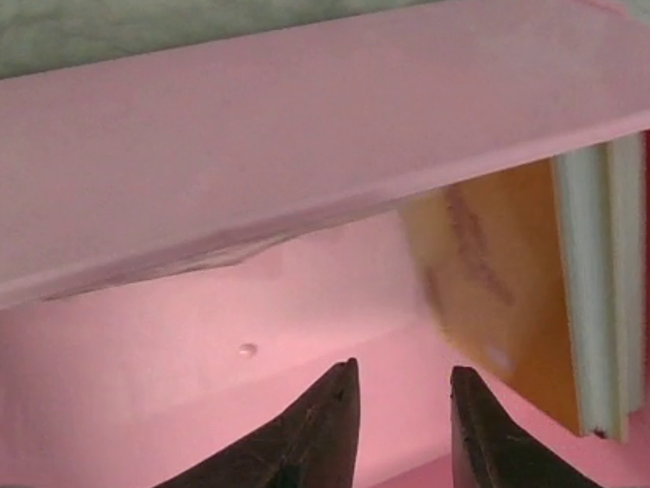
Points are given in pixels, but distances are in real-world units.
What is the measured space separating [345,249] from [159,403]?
5.9 centimetres

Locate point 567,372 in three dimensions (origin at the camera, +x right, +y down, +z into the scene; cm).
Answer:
(5.2, 2.7, 13.9)

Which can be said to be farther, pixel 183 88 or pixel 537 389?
pixel 537 389

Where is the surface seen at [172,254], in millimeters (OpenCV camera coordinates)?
(-16, 1, 74)

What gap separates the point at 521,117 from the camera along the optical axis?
8.9 cm

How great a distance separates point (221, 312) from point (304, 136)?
0.266ft

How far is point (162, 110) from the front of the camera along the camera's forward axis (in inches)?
4.17

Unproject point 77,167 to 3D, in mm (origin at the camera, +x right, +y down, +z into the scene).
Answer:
(-30, -9, 91)

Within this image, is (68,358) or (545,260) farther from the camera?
(68,358)

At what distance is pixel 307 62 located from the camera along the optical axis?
11.9 centimetres

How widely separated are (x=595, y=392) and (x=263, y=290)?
8.0cm

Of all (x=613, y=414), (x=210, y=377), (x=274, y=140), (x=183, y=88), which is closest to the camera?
(x=274, y=140)

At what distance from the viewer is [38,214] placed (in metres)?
0.082

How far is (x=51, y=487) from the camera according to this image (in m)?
0.172

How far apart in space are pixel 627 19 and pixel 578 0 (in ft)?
0.055

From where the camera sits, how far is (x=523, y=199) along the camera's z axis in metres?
0.120

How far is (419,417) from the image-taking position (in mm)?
205

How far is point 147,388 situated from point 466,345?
3.17 inches

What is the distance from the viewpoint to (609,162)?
10.5 centimetres

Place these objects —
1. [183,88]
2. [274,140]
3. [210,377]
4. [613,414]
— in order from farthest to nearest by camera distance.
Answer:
[210,377] → [613,414] → [183,88] → [274,140]

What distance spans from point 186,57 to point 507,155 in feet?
0.231

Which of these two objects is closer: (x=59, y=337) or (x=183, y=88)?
(x=183, y=88)

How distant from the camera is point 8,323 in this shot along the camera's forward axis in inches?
5.81
